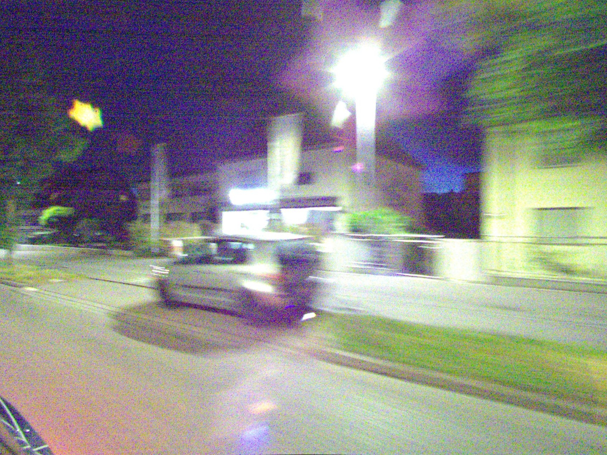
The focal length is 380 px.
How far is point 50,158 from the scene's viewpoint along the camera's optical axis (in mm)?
14723

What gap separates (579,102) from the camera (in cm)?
329

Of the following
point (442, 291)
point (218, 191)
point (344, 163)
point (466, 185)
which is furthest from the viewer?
point (466, 185)

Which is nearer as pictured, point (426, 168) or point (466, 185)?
point (426, 168)

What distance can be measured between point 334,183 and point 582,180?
10.5 metres

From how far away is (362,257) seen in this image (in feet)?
42.5

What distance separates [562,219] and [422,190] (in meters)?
14.0

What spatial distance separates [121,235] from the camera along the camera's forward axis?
44.7m

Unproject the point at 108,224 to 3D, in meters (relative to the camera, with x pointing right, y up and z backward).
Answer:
(-27.03, 0.40, -53.11)

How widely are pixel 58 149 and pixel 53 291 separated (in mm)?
6036

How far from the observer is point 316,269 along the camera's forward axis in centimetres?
655

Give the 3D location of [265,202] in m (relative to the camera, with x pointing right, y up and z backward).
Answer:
(-2.04, 1.33, -20.53)

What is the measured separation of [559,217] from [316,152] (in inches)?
450

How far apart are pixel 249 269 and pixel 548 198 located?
13.0 meters

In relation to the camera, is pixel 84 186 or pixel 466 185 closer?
pixel 466 185

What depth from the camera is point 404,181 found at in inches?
993

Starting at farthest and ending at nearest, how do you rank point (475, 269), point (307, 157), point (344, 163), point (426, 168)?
point (426, 168) > point (307, 157) > point (344, 163) > point (475, 269)

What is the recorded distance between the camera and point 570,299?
742 centimetres

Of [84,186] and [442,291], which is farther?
[84,186]

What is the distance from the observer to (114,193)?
53651 mm

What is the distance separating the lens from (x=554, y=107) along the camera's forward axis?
3.81 meters

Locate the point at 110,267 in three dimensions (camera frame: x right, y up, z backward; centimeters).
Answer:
(-771, -156, -1532)

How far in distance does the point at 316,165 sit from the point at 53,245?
77.4ft
